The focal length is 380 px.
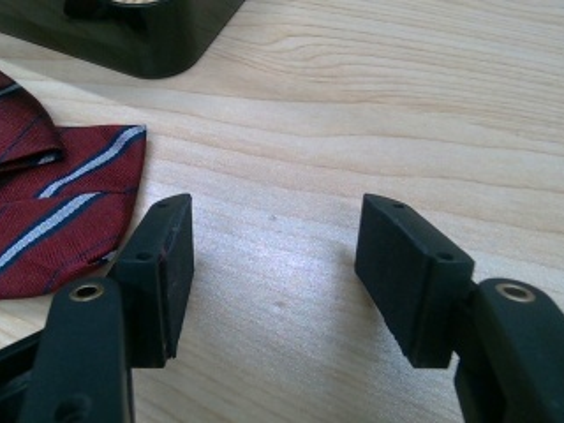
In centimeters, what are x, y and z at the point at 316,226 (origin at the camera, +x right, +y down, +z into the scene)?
(1.0, 0.5, 11.7)

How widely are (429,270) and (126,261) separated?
0.054m

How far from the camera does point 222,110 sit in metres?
0.137

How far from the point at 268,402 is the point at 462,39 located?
16.1cm

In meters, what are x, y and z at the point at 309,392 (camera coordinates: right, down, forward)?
(0.007, 0.044, 0.094)

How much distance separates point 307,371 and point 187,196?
0.053 m

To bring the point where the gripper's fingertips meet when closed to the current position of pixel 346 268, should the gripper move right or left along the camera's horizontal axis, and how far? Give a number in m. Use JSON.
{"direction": "right", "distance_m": 0.021}

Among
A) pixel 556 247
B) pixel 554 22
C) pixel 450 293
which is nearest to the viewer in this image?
pixel 450 293

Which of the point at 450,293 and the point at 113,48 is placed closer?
the point at 450,293

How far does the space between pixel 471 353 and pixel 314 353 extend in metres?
0.042

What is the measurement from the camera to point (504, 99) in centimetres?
15.2

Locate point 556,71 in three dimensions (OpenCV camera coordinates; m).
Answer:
(0.107, -0.055, 0.162)

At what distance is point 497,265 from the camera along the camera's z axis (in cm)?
11.7

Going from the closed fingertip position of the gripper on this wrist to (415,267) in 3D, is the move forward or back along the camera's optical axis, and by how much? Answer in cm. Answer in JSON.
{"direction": "back", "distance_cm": 3.8}

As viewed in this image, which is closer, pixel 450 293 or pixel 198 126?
pixel 450 293

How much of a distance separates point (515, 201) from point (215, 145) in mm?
98

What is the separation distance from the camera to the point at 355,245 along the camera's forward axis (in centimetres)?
11.6

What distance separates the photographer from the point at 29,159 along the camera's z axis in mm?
109

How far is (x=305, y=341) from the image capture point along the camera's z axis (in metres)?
0.101

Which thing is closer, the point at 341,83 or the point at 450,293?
the point at 450,293

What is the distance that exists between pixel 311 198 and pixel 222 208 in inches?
1.10

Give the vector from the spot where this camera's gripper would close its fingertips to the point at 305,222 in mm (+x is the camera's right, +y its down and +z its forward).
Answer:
(9, -5, 5)

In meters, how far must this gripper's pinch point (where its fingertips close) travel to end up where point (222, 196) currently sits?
0.022

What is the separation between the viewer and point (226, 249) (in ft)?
0.363

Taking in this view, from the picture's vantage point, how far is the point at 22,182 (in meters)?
0.108

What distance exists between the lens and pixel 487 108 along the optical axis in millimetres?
149

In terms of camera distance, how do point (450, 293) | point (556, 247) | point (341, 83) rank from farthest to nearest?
point (341, 83) > point (556, 247) > point (450, 293)
